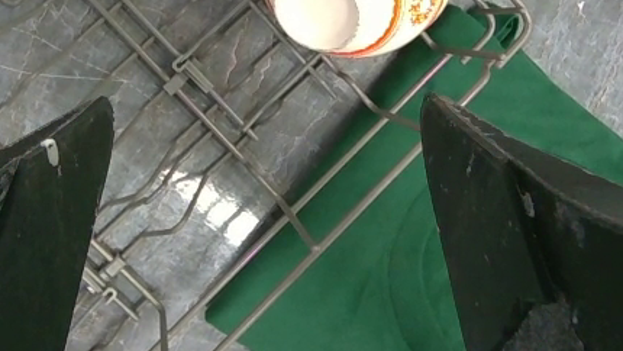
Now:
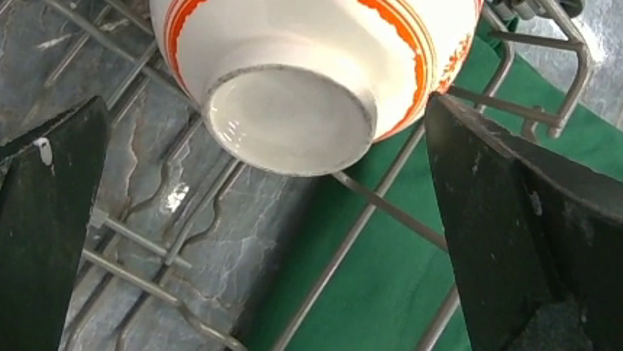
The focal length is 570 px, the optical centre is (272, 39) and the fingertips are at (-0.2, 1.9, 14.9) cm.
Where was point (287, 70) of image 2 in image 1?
out of view
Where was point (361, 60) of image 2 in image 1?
out of view
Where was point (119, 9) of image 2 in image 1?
out of view
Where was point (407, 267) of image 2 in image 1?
[409, 178]
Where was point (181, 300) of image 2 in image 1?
[248, 161]
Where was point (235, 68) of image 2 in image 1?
out of view
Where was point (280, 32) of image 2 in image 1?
out of view
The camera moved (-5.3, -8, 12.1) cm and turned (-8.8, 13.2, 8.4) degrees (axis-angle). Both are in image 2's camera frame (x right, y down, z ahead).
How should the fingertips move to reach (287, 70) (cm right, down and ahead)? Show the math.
In image 1: out of view, so can't triangulate
Estimated depth: about 14.5 cm
Right of the camera = (x - centre x) * depth / focal length = (287 - 272) * 14.5 / 570 = 0.4 cm
Down from the camera = (y - centre y) * depth / focal length = (70 - 39) * 14.5 / 570 = 0.8 cm
From the fingertips = (right, down, depth) - fingertips = (0.4, 0.8, 14.5) - (-0.2, 1.9, 14.9) = (0.6, -1.1, -0.4) cm
Would closing now pinch that exact spot? maybe
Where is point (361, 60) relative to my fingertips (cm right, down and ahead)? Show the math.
In image 1: out of view, so can't triangulate
Estimated depth: about 14.8 cm
Right of the camera = (x - centre x) * depth / focal length = (361 - 272) * 14.8 / 570 = 2.3 cm
Down from the camera = (y - centre y) * depth / focal length = (60 - 39) * 14.8 / 570 = 0.5 cm
From the fingertips = (right, down, depth) - fingertips = (2.3, 0.5, 14.8) - (-0.2, 1.9, 14.9) = (2.5, -1.4, -0.1) cm
Would closing now pinch that exact spot? maybe
